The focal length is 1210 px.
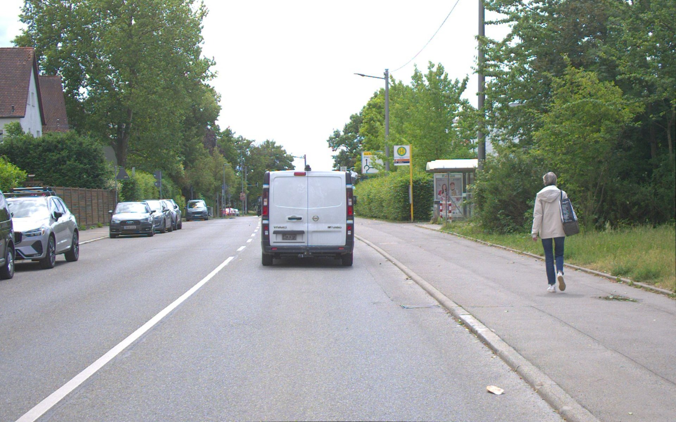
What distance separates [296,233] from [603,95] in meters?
9.35

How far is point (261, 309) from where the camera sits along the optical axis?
15473 millimetres

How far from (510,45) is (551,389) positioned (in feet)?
101

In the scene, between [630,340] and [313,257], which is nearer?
[630,340]

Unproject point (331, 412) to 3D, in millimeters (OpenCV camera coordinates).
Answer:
(-28, 1431, 8445)

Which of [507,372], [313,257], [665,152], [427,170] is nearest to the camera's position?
[507,372]

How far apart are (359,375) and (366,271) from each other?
42.8ft

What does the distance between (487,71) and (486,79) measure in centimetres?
246

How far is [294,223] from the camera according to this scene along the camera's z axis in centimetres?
2315

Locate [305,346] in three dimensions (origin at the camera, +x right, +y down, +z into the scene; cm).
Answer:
(-29, 137, 1184)

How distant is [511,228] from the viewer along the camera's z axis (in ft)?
120

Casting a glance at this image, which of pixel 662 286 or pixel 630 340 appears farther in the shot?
pixel 662 286

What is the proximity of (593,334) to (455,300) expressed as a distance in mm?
4271

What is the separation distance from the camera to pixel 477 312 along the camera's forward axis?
1472cm

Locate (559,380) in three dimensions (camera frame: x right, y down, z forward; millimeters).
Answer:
(1769, 1361, 9512)

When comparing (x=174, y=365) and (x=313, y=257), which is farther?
(x=313, y=257)

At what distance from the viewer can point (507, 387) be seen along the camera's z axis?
9.53 m

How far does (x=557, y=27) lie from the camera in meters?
37.3

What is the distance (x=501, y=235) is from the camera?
3596 centimetres

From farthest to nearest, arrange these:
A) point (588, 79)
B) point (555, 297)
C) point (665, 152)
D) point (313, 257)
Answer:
point (665, 152) → point (588, 79) → point (313, 257) → point (555, 297)

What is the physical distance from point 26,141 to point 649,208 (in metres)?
41.7

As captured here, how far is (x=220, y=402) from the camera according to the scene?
868 centimetres

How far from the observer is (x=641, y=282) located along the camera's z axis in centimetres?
1804
